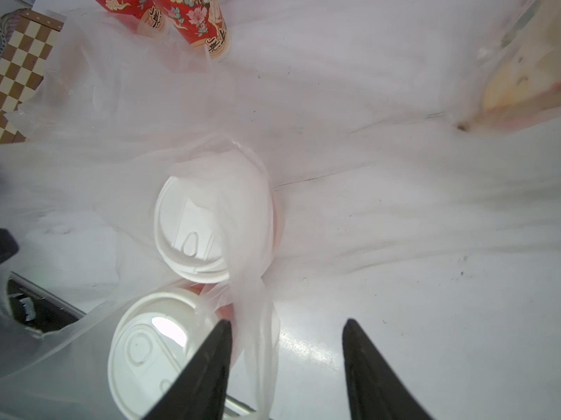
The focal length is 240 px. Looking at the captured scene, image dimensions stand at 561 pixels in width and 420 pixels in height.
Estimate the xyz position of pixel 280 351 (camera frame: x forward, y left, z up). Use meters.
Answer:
(0.328, 0.000, -0.180)

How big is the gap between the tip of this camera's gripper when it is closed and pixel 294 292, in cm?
24.1

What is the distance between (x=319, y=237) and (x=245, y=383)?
0.21 metres

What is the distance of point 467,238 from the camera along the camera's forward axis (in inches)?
11.71

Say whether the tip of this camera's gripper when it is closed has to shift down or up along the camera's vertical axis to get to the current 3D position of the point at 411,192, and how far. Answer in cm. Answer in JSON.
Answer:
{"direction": "up", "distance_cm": 7.0}

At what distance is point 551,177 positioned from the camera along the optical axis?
28.5 cm

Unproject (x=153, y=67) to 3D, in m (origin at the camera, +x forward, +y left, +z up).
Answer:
(0.393, 0.214, 0.224)

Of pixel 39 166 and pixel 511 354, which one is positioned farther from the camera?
pixel 39 166

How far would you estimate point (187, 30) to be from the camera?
12.24 inches

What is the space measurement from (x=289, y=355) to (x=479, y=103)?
0.38 m

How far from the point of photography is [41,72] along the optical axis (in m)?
0.40

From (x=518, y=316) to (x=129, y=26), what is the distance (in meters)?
0.65

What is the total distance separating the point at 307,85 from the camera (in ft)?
1.14

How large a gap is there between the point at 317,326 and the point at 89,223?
1.279ft

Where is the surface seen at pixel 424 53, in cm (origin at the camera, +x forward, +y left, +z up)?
(32.1, -20.5, 20.8)

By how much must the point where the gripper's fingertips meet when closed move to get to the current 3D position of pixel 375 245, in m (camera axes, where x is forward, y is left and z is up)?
(0.219, -0.126, 0.004)

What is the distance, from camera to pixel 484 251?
0.963ft

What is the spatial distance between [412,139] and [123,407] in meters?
0.39

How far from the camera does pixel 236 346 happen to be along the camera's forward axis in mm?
191

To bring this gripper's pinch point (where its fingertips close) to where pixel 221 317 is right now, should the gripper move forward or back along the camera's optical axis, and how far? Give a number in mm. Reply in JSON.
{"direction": "forward", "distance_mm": 68}

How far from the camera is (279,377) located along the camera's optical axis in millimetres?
326

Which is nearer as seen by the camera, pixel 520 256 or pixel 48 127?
pixel 520 256

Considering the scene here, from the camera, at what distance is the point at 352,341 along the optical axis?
0.273 feet

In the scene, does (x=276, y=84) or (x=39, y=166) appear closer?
(x=276, y=84)

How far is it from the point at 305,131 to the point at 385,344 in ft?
0.96
